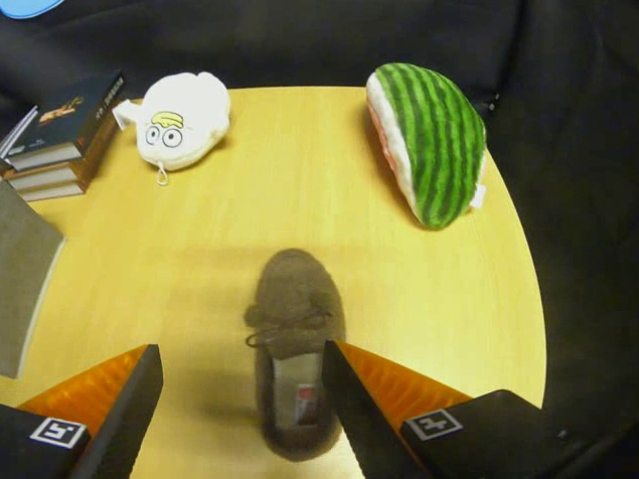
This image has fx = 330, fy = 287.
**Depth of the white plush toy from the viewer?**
42.5 centimeters

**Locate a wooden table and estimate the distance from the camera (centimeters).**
(214, 247), 40.1 centimeters

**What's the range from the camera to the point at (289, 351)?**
26.7 centimeters

